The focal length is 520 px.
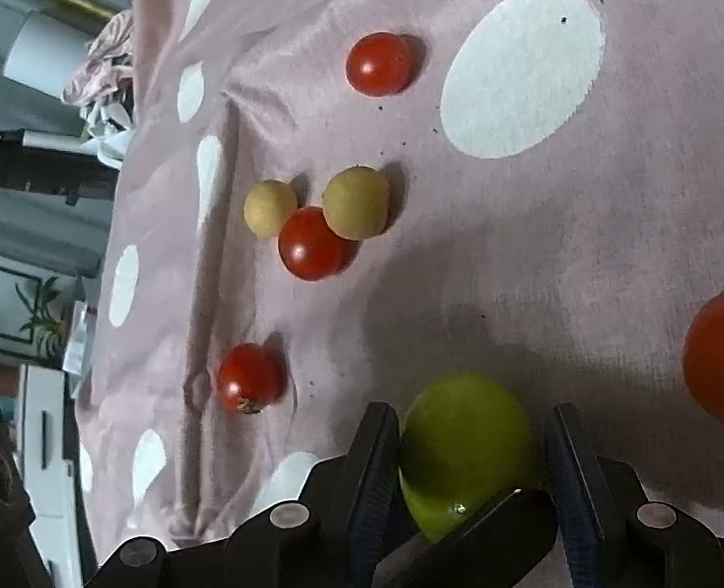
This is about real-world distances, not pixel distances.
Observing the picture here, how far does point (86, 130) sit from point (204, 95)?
48.8 centimetres

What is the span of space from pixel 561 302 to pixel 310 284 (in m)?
0.12

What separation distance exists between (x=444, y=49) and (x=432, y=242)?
8.5cm

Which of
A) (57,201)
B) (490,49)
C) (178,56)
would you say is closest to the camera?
(490,49)

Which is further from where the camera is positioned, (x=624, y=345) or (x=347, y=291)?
(x=347, y=291)

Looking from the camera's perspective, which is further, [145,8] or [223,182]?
[145,8]

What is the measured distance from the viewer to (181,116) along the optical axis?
41.5cm

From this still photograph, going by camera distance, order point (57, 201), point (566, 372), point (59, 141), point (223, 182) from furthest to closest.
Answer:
point (57, 201) > point (59, 141) > point (223, 182) > point (566, 372)

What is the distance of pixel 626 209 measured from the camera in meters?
0.12

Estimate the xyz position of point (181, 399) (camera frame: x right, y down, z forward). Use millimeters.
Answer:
(-83, 46, 222)

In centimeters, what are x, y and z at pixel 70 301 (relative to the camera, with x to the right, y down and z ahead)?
(-132.9, 3.6, 209.1)

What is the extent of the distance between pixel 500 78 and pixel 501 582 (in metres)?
0.16

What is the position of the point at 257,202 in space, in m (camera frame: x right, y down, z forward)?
(-0.048, -0.041, 0.231)

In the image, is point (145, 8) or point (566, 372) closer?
point (566, 372)

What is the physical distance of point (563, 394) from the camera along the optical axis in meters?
0.12

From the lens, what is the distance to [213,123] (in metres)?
0.27

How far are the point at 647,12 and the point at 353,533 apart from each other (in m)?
0.16

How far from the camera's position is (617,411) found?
0.11m

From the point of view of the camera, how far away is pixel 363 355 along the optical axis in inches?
7.20

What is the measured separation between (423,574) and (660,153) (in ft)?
0.37

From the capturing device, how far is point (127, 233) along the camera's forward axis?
44.6 cm

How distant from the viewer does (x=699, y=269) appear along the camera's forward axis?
0.10 m

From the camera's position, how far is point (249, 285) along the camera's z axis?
24.7 centimetres
